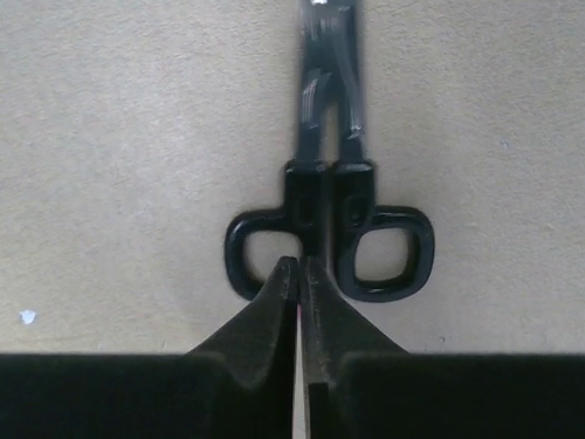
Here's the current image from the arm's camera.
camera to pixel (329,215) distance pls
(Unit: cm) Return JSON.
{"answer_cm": 15.1}

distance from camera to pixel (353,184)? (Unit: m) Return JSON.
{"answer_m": 0.146}

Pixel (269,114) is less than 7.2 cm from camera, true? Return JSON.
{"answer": false}

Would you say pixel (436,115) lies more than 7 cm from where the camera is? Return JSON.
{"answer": true}

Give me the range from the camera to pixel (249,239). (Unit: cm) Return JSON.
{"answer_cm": 15.7}

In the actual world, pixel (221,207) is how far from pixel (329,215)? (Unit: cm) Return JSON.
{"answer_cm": 3.2}

